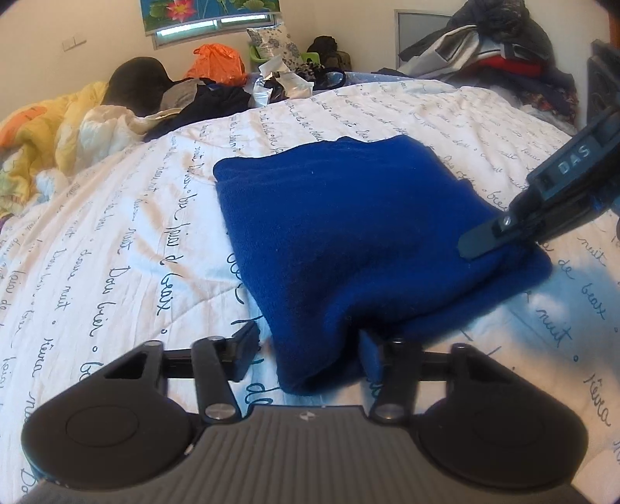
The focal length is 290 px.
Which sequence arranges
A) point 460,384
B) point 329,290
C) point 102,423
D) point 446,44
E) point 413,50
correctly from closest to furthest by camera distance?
point 102,423, point 460,384, point 329,290, point 446,44, point 413,50

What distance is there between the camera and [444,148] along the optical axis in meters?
0.354

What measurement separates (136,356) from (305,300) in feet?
0.308

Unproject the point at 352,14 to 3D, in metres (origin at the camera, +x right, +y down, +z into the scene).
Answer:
(0.438, -2.297, 1.930)

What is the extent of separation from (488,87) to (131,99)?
180.0 cm

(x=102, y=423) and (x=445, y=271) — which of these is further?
(x=445, y=271)

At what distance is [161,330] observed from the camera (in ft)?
0.594

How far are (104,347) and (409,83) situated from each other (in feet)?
2.912

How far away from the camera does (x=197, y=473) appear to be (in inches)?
1.56

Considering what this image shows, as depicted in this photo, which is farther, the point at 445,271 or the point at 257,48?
the point at 257,48

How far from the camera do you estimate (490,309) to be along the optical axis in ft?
0.525

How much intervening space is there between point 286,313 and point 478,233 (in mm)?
134

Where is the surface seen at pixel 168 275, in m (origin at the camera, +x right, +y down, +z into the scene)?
(-0.113, 0.013, 0.220)

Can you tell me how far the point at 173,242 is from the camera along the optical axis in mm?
253

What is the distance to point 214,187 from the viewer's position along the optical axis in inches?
12.67

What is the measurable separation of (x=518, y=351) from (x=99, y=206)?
0.511m

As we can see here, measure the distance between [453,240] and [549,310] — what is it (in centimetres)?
9.3

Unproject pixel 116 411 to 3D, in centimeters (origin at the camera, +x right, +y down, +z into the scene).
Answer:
(-4.5, 3.6, 5.1)

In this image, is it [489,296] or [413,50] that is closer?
[489,296]

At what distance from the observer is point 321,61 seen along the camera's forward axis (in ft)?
7.171

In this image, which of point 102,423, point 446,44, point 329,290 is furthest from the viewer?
point 446,44

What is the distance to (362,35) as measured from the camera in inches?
79.78

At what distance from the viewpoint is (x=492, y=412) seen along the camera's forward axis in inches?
2.03
